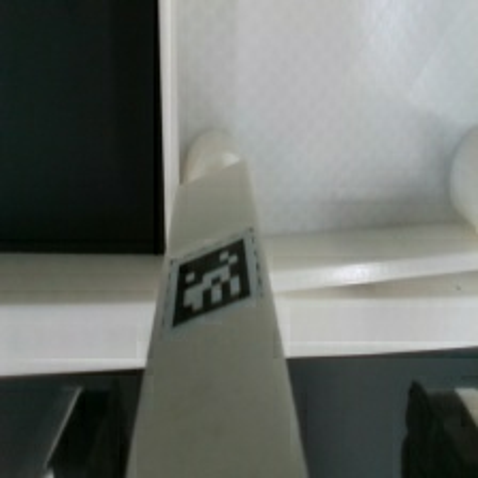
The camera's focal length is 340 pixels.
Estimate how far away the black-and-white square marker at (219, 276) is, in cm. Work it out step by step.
True size ≈ 2.7 cm
Edge pixels: (166, 297), (258, 262)
Size in pixels = √((258 − 166)² + (297 − 262)²) = 98 px
Depth = focal length × true size ÷ size in pixels = 340 × 2.7 ÷ 98 = 9.4 cm
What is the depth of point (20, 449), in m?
0.20
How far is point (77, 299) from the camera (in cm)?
15.5
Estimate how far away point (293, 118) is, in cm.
18.5
